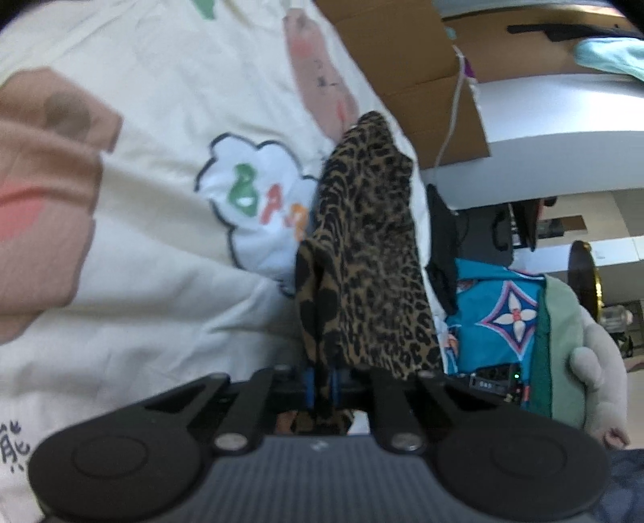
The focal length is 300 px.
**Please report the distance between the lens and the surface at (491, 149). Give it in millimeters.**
596 mm

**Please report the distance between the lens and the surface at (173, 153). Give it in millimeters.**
141 mm

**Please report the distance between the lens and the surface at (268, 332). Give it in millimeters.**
194 mm

